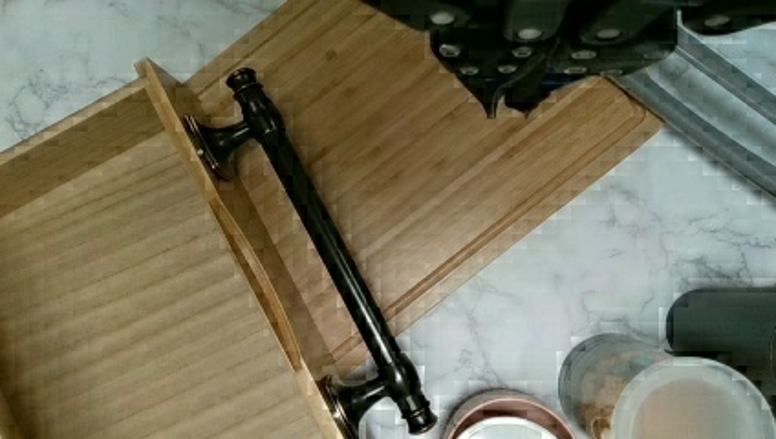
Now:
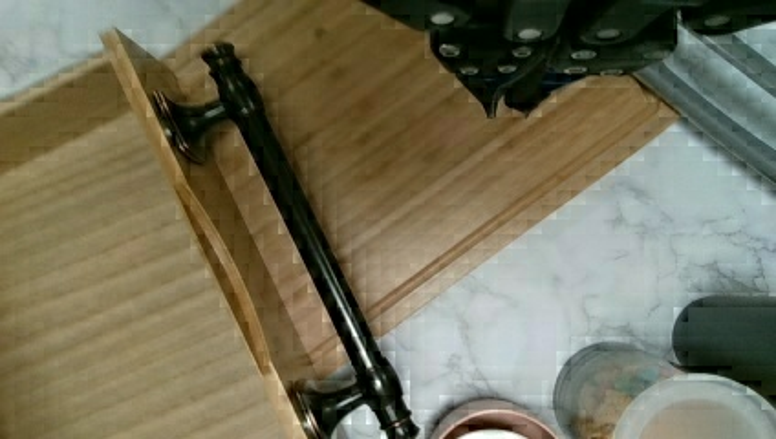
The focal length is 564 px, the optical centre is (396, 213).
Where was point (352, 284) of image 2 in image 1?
[370, 286]
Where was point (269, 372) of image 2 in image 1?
[301, 368]
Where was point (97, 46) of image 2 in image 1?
[129, 74]
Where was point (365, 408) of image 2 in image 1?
[387, 400]
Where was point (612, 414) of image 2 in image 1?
[611, 397]
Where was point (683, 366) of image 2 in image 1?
[675, 352]
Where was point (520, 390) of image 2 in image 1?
[527, 381]
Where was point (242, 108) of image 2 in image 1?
[265, 128]
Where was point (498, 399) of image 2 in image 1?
[507, 390]
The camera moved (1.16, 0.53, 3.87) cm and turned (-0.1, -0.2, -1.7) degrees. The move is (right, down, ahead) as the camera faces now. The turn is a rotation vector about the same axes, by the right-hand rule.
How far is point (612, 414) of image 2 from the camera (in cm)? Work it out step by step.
In image 1: (611, 397)
Lens distortion: small
With the camera's turn undone = (611, 397) rotated by (0.1, 0.2, 1.7) degrees = (608, 402)
Shift in y = 402 - 414 = -12 px
Pixels from centre = 402 - 213 = 189 px
Depth = (focal length * move down - pixels from centre * move ahead) / shift = (564 * 0.53 - 189 * 3.87) / (-12) = (298.92 - 731.43) / (-12) = -432.51 / (-12) = 36.0 cm
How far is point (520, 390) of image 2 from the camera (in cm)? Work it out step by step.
In image 1: (527, 381)
Lens distortion: small
With the camera's turn undone = (527, 381) rotated by (0.1, 0.2, 1.7) degrees = (524, 384)
Shift in y = 384 - 390 = -6 px, too small to triangulate
Estimated depth ≈ 46.1 cm
